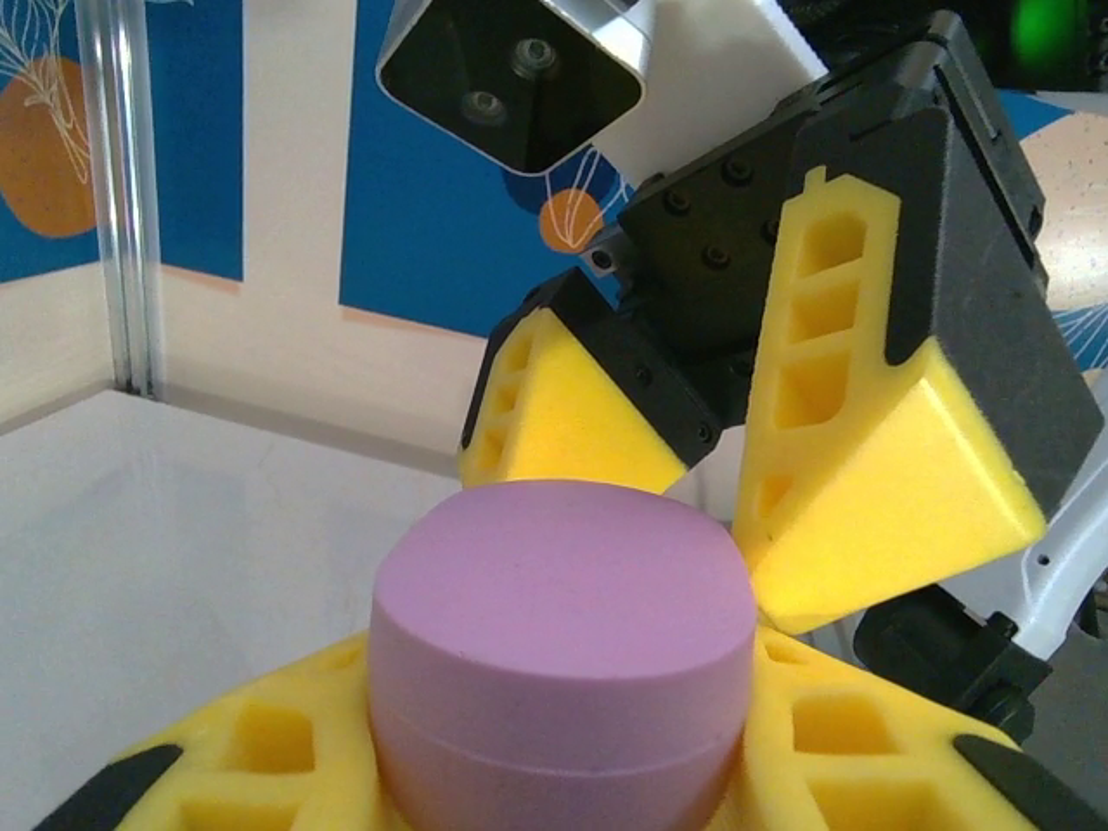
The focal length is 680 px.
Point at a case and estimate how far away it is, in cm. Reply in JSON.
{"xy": [563, 641], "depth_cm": 5.6}
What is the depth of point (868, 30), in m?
0.173
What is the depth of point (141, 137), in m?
0.682
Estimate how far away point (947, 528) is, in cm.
8.6
